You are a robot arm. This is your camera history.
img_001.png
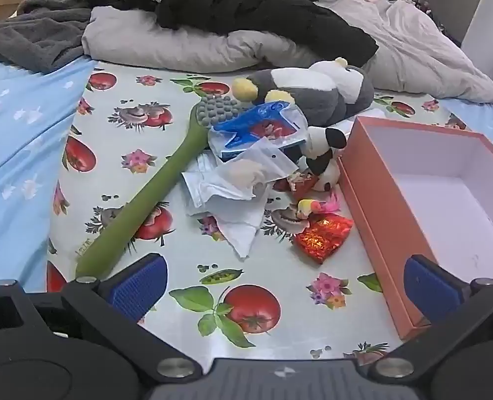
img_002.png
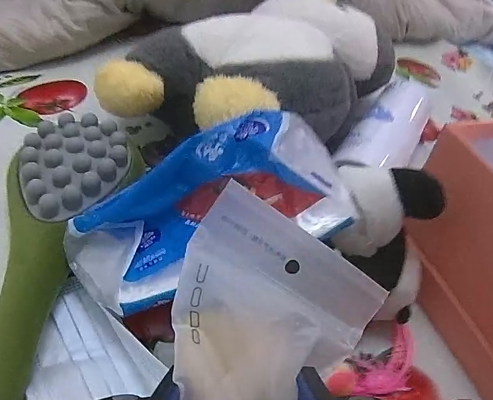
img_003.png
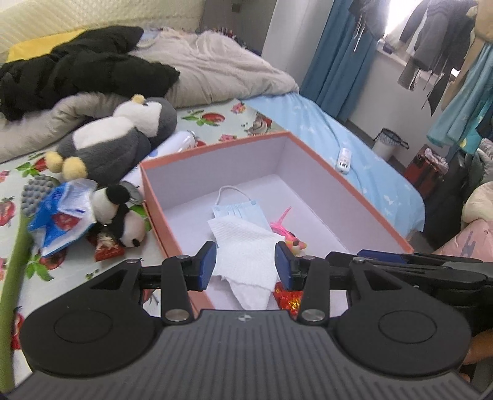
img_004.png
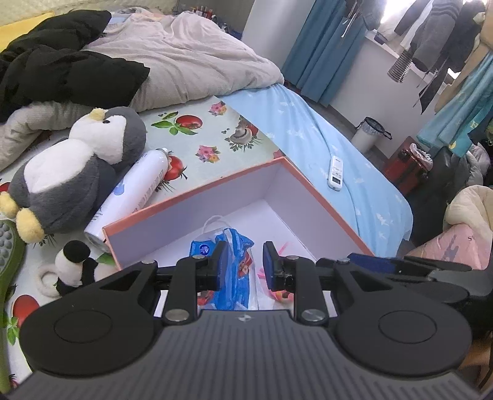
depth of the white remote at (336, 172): 613 millimetres
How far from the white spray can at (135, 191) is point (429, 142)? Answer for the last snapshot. 1289 millimetres
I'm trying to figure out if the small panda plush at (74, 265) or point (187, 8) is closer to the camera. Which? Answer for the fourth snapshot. The small panda plush at (74, 265)
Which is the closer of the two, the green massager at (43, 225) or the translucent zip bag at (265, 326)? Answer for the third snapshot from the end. The translucent zip bag
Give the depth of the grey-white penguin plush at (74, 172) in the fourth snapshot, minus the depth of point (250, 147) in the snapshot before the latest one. -165 millimetres
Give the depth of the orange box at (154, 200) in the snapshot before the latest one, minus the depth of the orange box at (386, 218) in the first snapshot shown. -202 millimetres
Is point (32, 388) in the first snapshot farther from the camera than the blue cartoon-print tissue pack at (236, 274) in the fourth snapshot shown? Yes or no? No
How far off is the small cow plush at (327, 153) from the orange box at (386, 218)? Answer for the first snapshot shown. 161 millimetres
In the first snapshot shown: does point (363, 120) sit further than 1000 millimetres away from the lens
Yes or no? No
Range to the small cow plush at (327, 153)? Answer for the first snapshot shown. 596 millimetres
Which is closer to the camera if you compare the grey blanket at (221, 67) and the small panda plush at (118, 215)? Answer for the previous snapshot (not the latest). The small panda plush
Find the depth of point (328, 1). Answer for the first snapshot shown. 1187 millimetres
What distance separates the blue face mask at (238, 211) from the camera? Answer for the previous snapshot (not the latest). 434 millimetres
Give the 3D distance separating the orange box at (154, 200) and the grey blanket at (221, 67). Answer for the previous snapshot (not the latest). 734 millimetres
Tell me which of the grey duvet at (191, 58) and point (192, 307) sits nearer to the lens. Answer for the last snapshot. Point (192, 307)
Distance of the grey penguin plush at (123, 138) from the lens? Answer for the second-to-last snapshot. 386 millimetres
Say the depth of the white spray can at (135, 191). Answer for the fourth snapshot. 349 millimetres
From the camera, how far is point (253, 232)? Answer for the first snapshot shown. 528 millimetres
